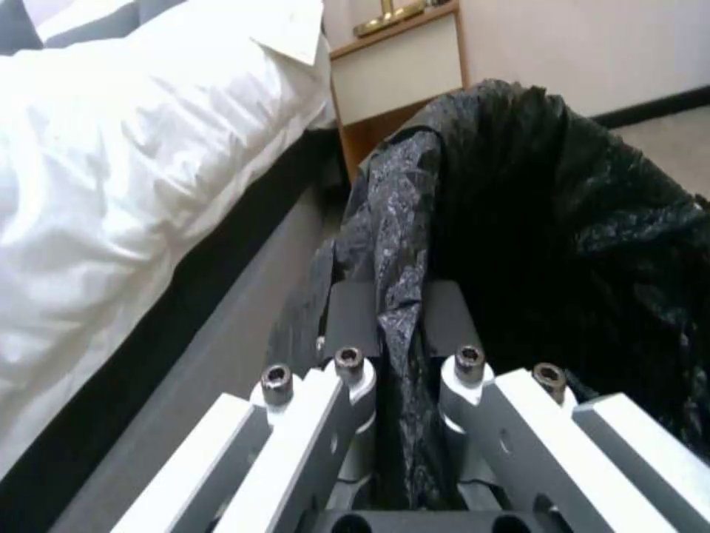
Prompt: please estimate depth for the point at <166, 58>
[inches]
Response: 23.7

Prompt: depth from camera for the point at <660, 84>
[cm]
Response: 116.3

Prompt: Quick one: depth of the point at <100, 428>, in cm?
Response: 45.0

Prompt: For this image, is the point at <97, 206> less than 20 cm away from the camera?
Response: no

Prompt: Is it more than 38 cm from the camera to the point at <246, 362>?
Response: yes

